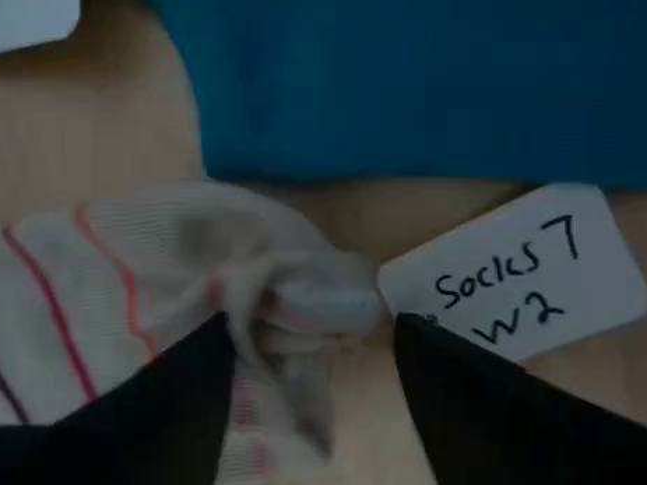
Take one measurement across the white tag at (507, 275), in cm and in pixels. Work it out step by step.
True span ≈ 3.7 cm
Endpoints: (480, 216), (543, 350)
Apparent span = sqrt((543 - 480)^2 + (350 - 216)^2) = 148 px
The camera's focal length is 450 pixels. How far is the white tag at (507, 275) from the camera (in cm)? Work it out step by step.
Depth = focal length * true span / apparent span = 450 * 3.7 / 148 = 11.2 cm
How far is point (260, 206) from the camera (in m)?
0.098
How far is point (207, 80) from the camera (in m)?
0.098
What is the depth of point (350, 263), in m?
0.101
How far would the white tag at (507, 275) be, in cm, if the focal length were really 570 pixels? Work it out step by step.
Depth = focal length * true span / apparent span = 570 * 3.7 / 148 = 14.2 cm
